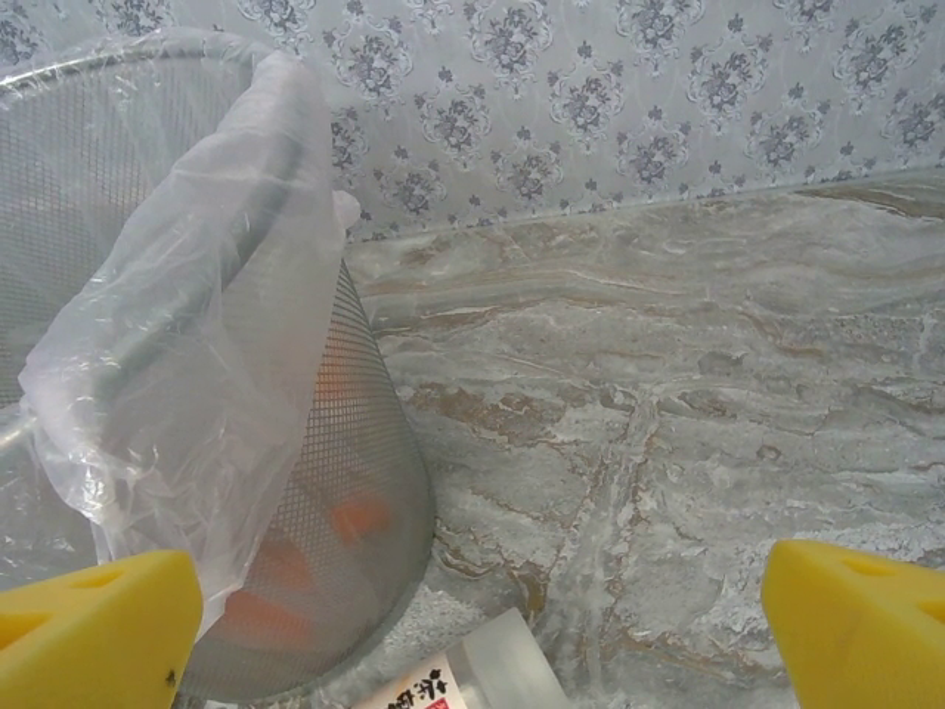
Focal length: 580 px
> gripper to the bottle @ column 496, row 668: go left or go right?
Right
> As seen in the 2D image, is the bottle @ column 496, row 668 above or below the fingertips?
Below
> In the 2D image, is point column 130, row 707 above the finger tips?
No
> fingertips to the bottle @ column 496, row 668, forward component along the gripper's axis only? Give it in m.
About 0.120 m
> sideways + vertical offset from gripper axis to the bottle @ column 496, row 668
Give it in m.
Right: 0.010 m; down: 0.187 m
